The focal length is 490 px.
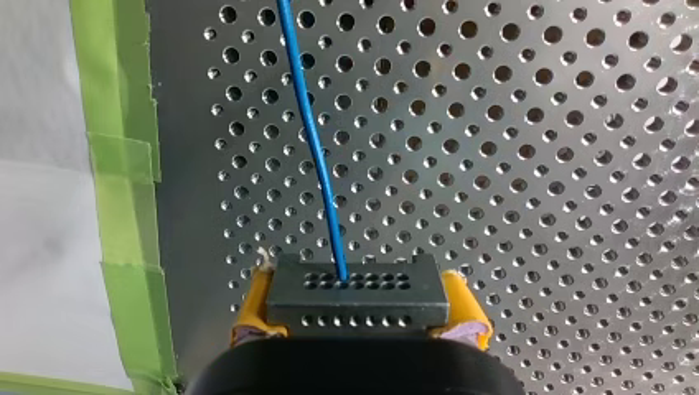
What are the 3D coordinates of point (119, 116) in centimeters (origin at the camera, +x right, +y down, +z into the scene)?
(-13.2, -5.5, 28.4)

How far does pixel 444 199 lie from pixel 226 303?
0.166 m

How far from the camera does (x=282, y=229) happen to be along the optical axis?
30.8 centimetres

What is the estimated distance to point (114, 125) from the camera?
288mm

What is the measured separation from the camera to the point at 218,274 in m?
0.331

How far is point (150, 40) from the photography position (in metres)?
0.262

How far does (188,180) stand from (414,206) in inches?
5.37

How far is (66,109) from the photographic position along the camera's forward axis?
28.8 cm

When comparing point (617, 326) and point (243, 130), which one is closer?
point (243, 130)

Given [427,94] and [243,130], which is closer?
[427,94]

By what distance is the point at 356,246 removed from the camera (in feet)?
1.026

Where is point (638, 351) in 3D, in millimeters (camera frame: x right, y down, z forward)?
(186, 91, 322)

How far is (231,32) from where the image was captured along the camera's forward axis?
25.5 centimetres

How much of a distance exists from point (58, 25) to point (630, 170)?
0.315 metres

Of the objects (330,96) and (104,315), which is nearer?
(330,96)

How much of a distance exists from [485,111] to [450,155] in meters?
0.030

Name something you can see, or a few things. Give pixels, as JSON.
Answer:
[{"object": "dark connector block", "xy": [358, 288]}, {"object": "blue cable", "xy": [314, 139]}]

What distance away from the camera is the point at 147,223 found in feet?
1.042
